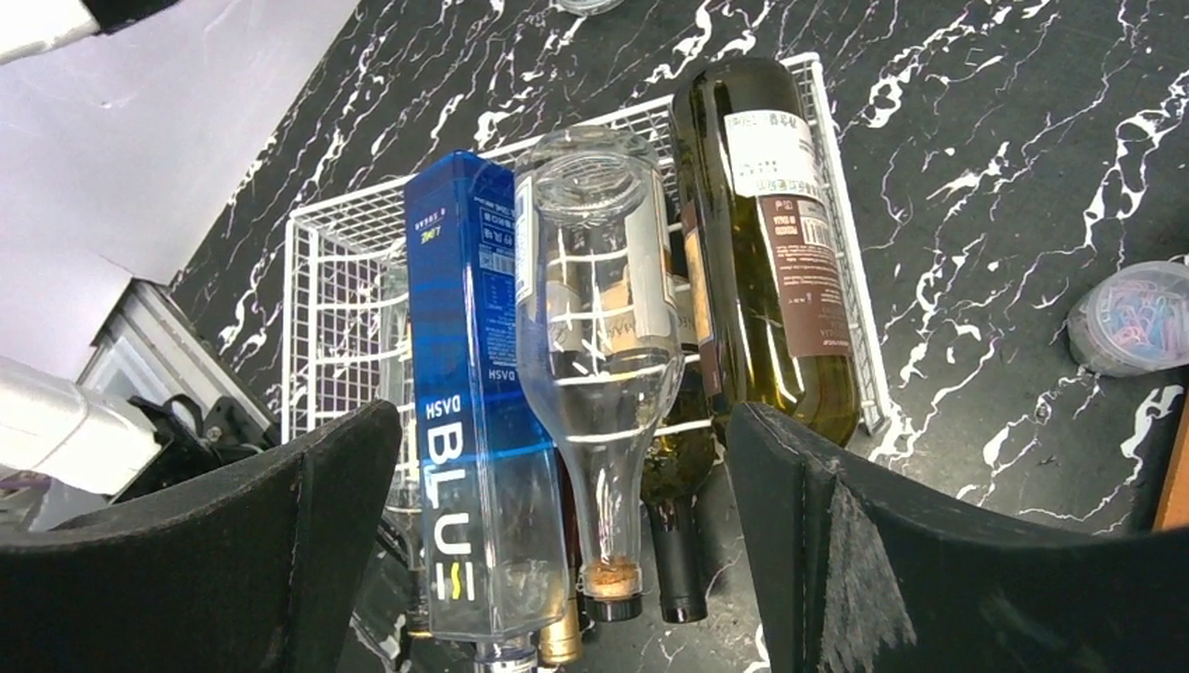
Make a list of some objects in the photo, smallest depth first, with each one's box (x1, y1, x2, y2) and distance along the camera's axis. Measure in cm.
- dark green wine bottle: [670, 57, 860, 444]; 28.1 cm
- clear glass bottle: [516, 126, 683, 621]; 31.0 cm
- blue toothpaste box: [404, 151, 568, 641]; 31.2 cm
- clear plastic container: [1068, 262, 1189, 377]; 34.0 cm
- dark green wine bottle: [641, 240, 716, 624]; 39.0 cm
- white wire basket: [282, 53, 890, 442]; 46.5 cm

